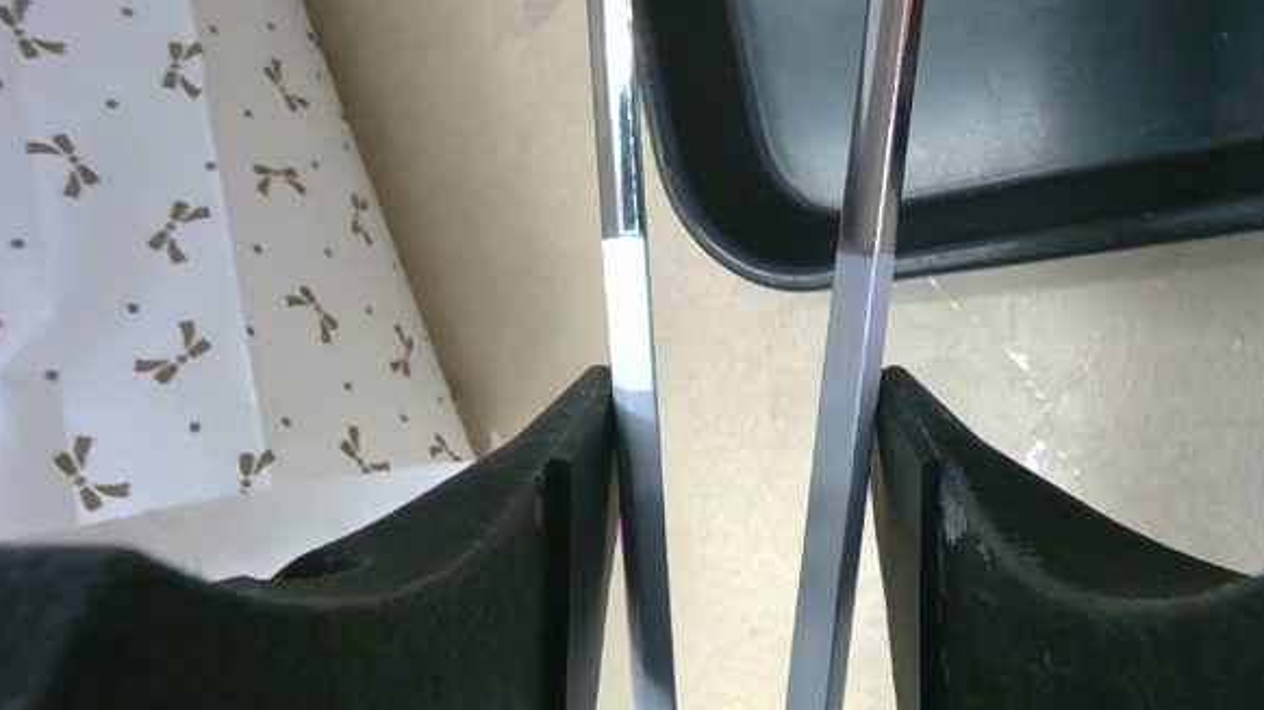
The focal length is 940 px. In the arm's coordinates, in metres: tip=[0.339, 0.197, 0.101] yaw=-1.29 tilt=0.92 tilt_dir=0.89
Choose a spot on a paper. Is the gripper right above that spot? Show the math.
Paper: at (122, 341)
Where the gripper would land: (974, 304)
Gap right in the picture ~ -0.175 m
Gap up in the picture ~ -0.012 m
Picture right, in the arm's axes = (cos(yaw), sin(yaw)) = (cos(-1.29), sin(-1.29)) = (0.277, -0.961)
Picture up, in the arm's axes = (-sin(yaw), cos(yaw)) = (0.961, 0.277)
Move = gap right * picture right + gap up * picture up = -0.175 * (0.277, -0.961) + (-0.012) * (0.961, 0.277) = (-0.060, 0.165) m
Goal = tip + move = (0.339, 0.197) + (-0.060, 0.165) = (0.279, 0.362) m
Distance to move = sqrt((-0.060)**2 + 0.165**2) = 0.176 m
Lined up (within 0.02 m)? 0.176 >= 0.02, so no
